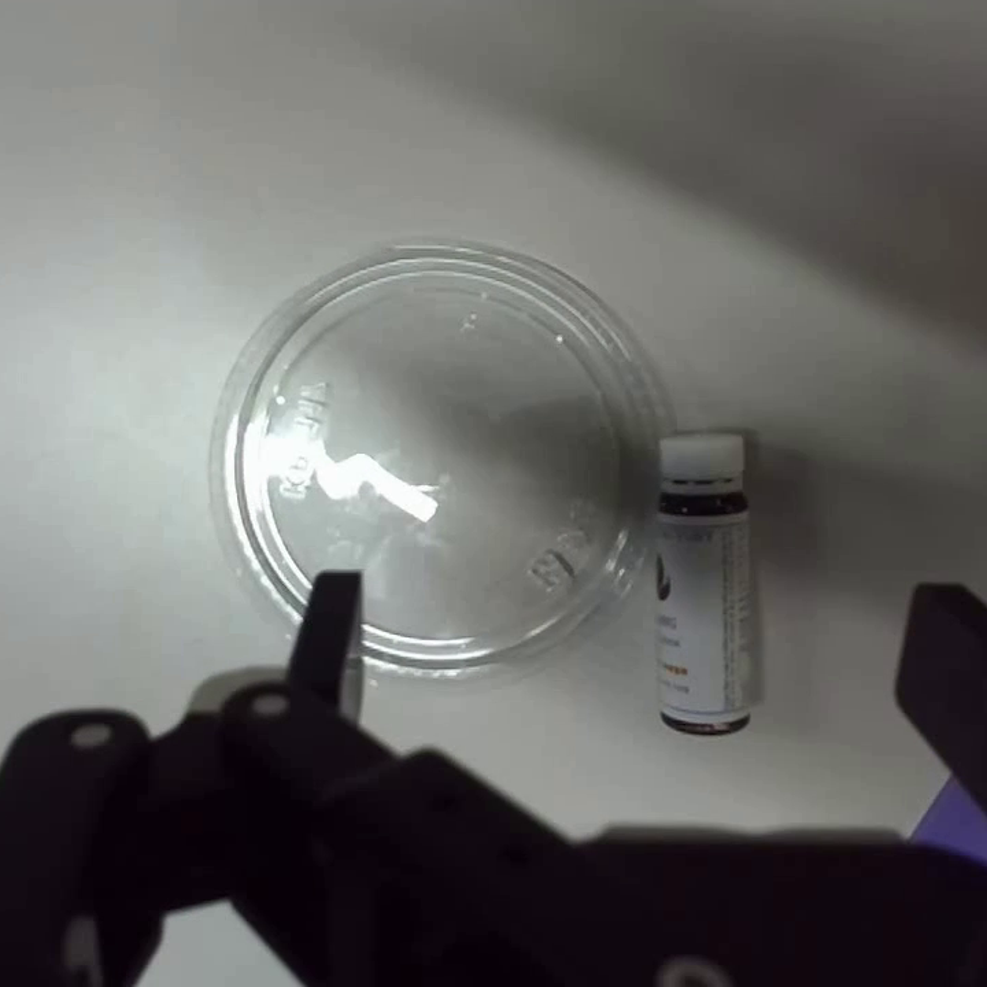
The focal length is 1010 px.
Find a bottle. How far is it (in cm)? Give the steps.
Position in the image: (702, 505)
Opposite edges: (705, 433), (705, 734)
Span in pixels = 734 − 433 = 301 px
Physical span ≈ 8.1 cm
Distance from the camera = focal length × physical span / span in pixels = 1010 × 8.1 / 301 = 27.2 cm
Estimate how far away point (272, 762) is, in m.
0.105
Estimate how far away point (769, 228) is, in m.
0.266
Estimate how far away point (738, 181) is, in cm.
26.5
